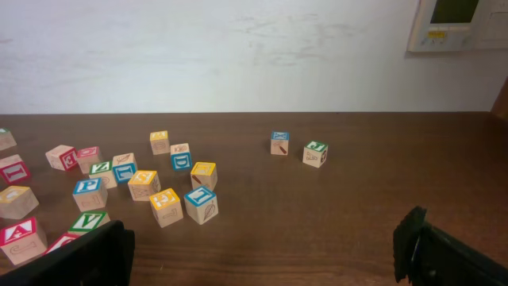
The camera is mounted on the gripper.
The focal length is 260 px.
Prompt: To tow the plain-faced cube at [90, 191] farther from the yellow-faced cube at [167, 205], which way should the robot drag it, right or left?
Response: left

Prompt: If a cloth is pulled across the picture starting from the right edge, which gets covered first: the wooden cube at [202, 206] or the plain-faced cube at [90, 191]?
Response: the wooden cube

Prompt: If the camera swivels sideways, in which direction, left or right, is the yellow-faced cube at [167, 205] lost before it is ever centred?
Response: right

